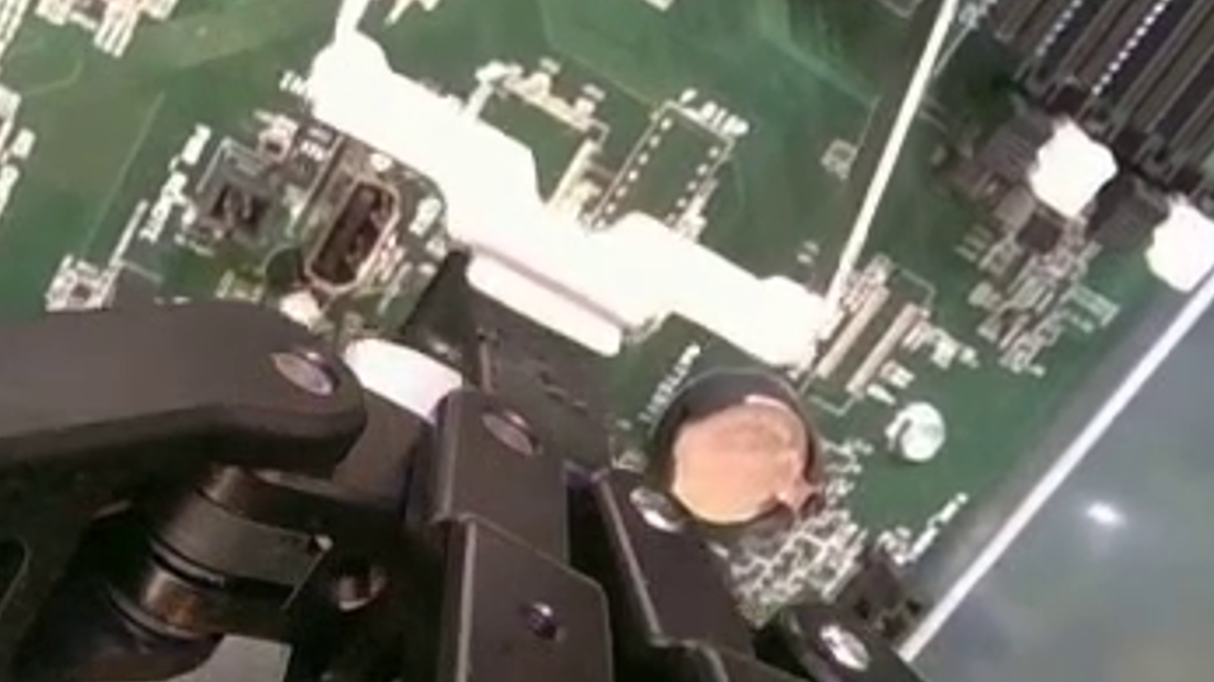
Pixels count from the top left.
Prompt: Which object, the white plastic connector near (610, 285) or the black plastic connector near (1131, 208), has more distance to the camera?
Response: the black plastic connector

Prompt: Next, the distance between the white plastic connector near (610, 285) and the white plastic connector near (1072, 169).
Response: approx. 6.3cm

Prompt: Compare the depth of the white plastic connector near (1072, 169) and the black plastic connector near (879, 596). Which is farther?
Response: the black plastic connector

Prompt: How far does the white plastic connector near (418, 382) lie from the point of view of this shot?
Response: approx. 13.6cm

